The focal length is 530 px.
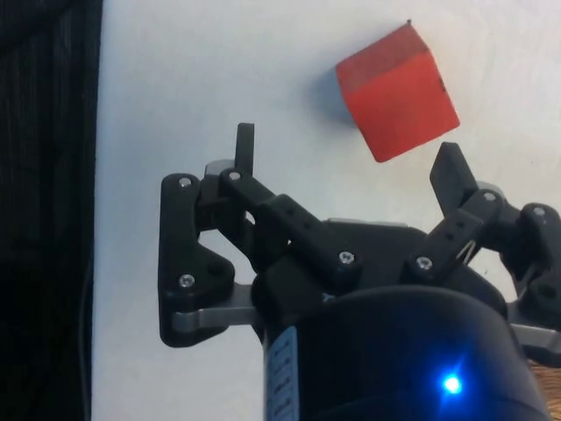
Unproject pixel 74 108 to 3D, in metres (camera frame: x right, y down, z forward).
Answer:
(-0.435, -0.234, 1.128)

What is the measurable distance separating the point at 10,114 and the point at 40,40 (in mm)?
193

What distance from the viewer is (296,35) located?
313 millimetres

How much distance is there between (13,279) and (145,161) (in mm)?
1204

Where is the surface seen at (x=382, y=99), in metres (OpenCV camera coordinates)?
(0.053, -0.063, 0.280)

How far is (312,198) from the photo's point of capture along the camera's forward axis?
1.233ft

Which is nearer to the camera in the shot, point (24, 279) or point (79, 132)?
point (79, 132)

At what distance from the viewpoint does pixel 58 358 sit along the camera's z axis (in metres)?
1.503

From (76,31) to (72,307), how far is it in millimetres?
738

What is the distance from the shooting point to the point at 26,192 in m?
1.251

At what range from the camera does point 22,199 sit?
1263 millimetres

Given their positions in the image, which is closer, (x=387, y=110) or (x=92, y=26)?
(x=387, y=110)

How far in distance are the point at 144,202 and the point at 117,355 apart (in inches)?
6.48

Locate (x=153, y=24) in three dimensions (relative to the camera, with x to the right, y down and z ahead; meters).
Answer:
(-0.074, -0.113, 0.311)

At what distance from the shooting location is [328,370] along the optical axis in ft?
0.353

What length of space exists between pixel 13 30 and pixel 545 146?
1.022 metres

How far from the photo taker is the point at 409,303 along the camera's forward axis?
0.116 meters

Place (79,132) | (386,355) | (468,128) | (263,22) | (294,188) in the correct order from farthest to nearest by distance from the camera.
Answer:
(79,132), (294,188), (468,128), (263,22), (386,355)

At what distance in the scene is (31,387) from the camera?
60.62 inches

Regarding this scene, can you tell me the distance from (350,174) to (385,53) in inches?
3.69

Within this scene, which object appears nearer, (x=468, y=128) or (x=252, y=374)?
(x=468, y=128)

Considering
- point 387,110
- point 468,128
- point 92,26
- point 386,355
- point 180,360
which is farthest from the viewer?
point 92,26

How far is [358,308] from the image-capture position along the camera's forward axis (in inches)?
4.60
